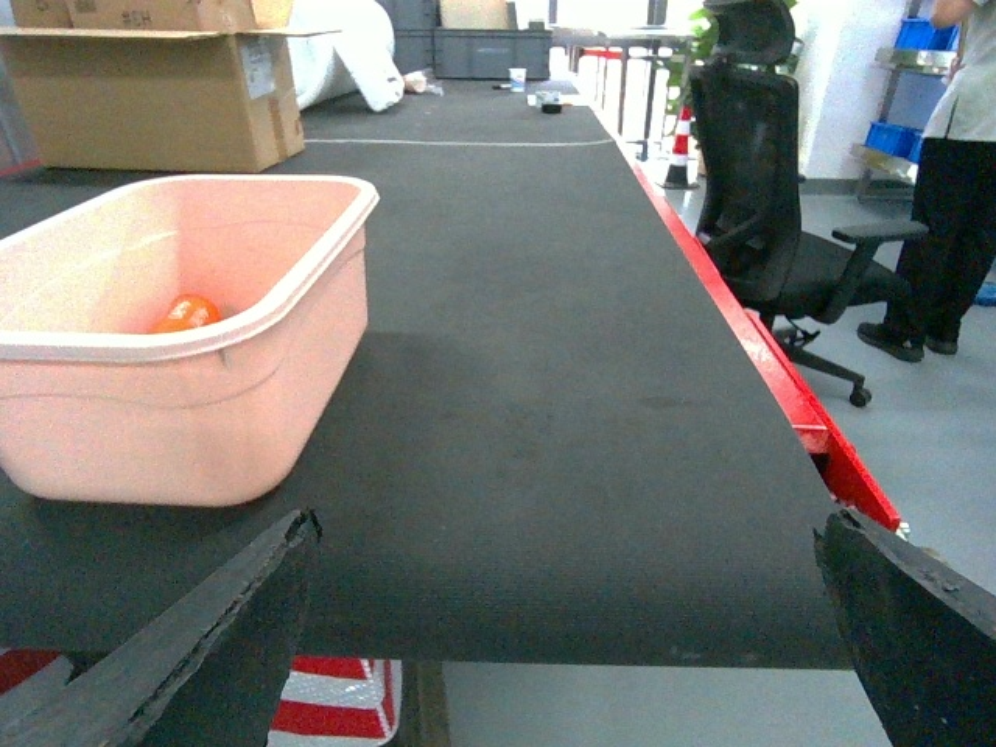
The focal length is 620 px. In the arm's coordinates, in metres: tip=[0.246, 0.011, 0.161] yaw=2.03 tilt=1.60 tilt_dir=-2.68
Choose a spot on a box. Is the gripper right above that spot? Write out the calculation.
Box: at (119, 413)
Spot straight below the gripper: below the image
Gap right in the image ≈ -0.230 m
Gap up in the image ≈ 0.215 m
Image right, in the arm's axes = (cos(yaw), sin(yaw)) = (cos(2.03), sin(2.03)) = (-0.443, 0.896)
Image up, in the arm's axes = (-sin(yaw), cos(yaw)) = (-0.896, -0.443)
Move = gap right * image right + gap up * image up = -0.230 * (-0.443, 0.896) + 0.215 * (-0.896, -0.443) = (-0.091, -0.301) m
Target = tip + move = (0.246, 0.011) + (-0.091, -0.301) = (0.155, -0.290) m
Length of the move = sqrt((-0.091)^2 + (-0.301)^2) = 0.314 m
Lined up (within 0.02 m)? 0.314 >= 0.02, so no
